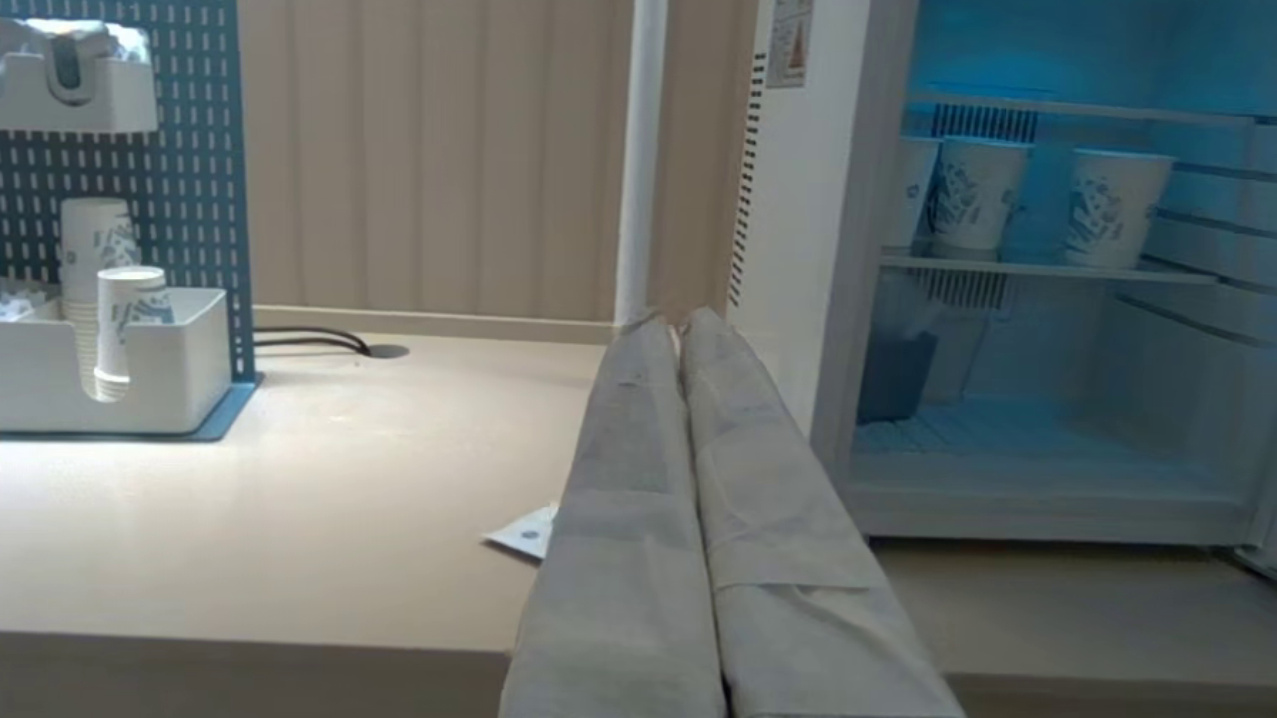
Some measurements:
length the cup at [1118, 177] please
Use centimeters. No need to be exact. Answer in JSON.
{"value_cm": 9}
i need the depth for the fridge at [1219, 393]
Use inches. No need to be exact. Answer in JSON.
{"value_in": 28}
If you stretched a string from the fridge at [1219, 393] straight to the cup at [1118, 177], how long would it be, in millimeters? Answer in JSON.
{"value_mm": 186}
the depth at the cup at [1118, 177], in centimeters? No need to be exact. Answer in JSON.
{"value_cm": 71}
